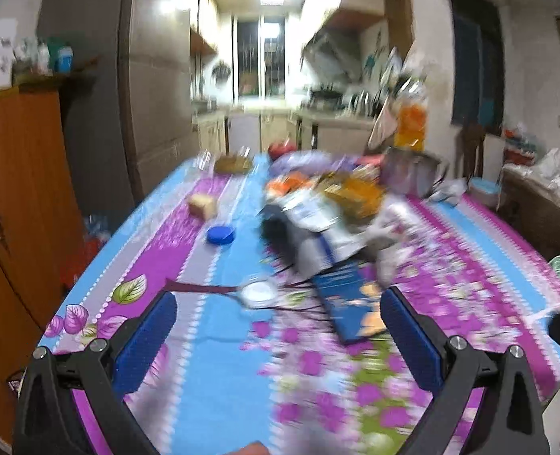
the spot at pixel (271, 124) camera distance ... 2.83 m.
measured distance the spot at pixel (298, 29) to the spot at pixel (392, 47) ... 2.18 m.
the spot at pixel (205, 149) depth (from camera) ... 1.68 m.
